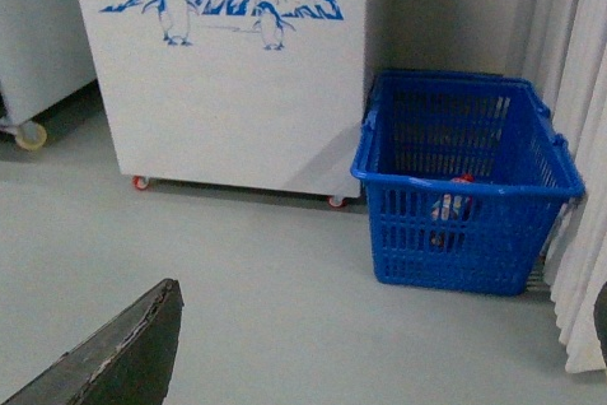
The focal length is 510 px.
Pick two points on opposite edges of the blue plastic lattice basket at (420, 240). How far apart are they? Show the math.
Real size ~ 33.0 cm
Opposite edges: (351, 171), (582, 193)
Apparent size = sqrt((582 - 351)**2 + (193 - 171)**2) = 232 px
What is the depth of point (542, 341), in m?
0.788
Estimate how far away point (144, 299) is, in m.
0.090
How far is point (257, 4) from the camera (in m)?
0.828
